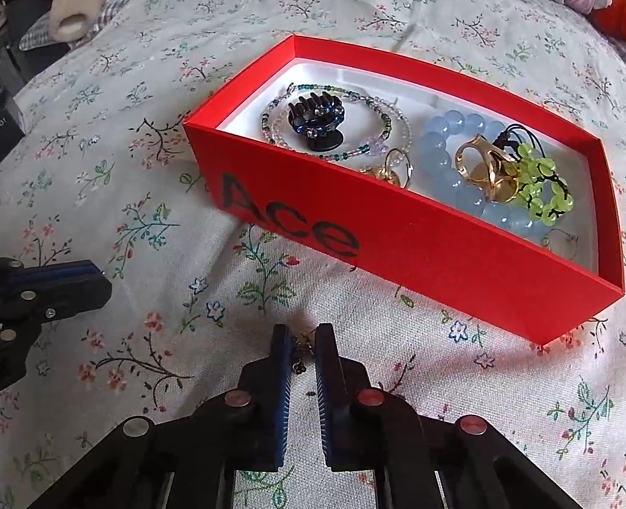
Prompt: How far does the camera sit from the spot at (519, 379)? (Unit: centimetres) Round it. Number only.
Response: 11

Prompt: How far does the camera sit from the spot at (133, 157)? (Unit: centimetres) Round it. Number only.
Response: 19

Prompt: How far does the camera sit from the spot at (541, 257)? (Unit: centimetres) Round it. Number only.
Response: 8

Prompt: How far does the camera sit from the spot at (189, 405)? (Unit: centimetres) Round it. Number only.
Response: 12

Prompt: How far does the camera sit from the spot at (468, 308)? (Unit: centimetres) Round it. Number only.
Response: 13

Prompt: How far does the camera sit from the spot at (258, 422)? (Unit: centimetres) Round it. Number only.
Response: 7

